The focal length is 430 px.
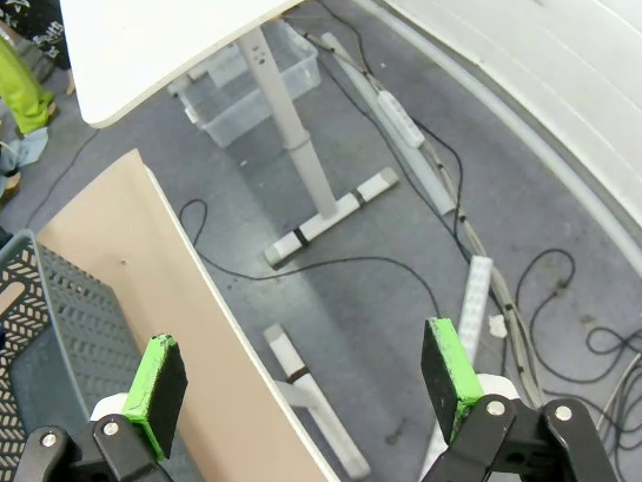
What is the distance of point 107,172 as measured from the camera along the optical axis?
19.50 inches

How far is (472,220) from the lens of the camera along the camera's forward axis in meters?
1.294

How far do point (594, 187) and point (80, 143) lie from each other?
2.230 m

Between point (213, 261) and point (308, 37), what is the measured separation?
108.3 cm

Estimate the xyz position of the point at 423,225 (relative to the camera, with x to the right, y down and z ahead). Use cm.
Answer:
(32.3, -4.8, 132.9)

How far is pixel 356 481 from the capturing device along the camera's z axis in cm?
108.4

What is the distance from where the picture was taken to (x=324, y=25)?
1.792 metres

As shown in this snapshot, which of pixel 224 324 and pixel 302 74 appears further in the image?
pixel 302 74

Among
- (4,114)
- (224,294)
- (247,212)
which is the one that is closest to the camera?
(224,294)

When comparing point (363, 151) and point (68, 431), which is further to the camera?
point (363, 151)

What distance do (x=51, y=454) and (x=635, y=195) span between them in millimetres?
1389

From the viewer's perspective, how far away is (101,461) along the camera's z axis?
80 millimetres

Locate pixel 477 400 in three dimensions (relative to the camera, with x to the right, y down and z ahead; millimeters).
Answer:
(37, 37, 92)

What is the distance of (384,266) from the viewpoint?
1.312 m

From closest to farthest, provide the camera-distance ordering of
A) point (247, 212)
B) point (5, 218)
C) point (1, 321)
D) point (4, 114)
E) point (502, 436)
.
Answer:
point (502, 436), point (1, 321), point (247, 212), point (5, 218), point (4, 114)

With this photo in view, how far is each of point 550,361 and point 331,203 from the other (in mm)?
807

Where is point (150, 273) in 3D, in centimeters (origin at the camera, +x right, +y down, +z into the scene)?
(-17.8, 3.4, 42.3)

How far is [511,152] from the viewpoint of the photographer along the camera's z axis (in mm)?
1349

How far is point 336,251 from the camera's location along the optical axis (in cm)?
136.6

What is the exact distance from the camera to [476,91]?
57.30 inches

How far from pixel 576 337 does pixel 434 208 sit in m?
0.605

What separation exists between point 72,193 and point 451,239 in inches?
65.17

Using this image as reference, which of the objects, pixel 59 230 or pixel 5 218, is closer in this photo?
pixel 59 230
